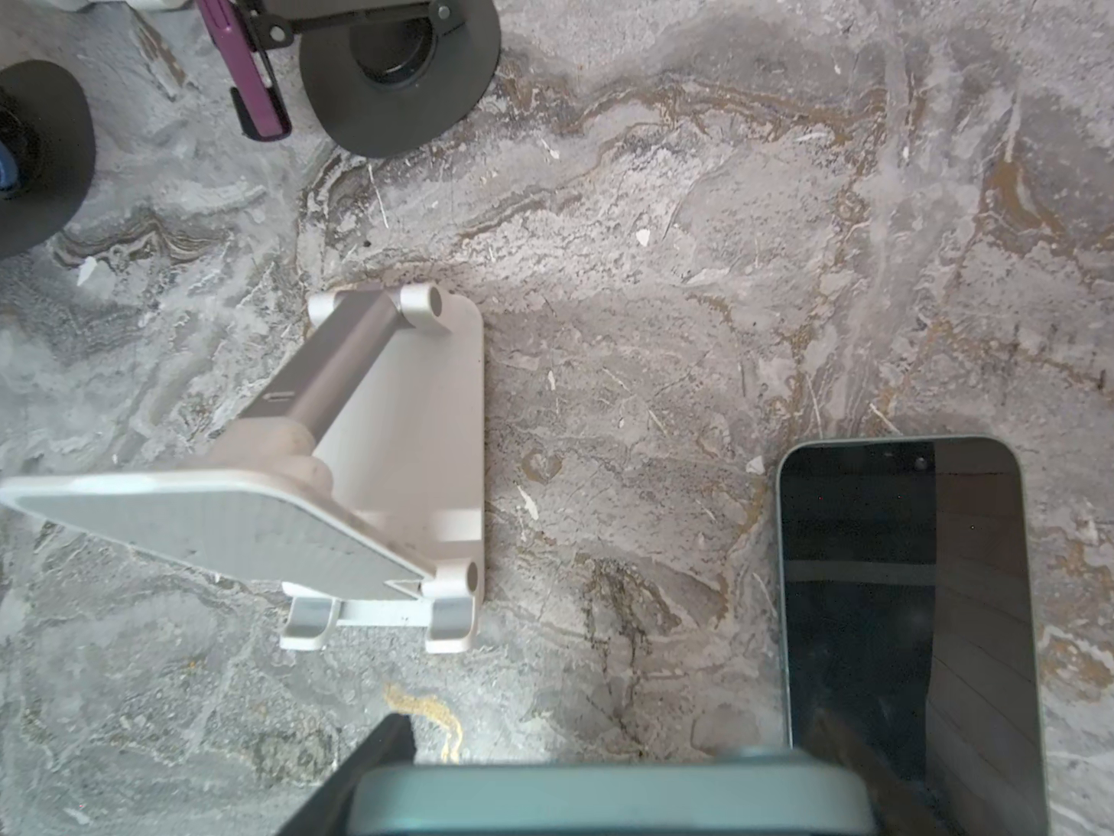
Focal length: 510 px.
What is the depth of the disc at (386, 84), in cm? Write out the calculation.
Real span ≈ 7.9 cm
Opposite edges: (310, 102), (497, 60)
Span in the image = √((497 - 310)² + (102 - 60)²) = 192 px
Depth = focal length · real span / span in the image = 510 · 7.9 / 192 = 21.0 cm
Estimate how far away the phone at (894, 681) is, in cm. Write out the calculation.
Real span ≈ 7.1 cm
Opposite edges: (787, 690), (1035, 671)
Span in the image = √((1035 - 787)² + (690 - 671)²) = 249 px
Depth = focal length · real span / span in the image = 510 · 7.1 / 249 = 14.5 cm
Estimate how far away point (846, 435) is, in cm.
17.1
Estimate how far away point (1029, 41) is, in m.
0.17
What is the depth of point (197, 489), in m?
0.09
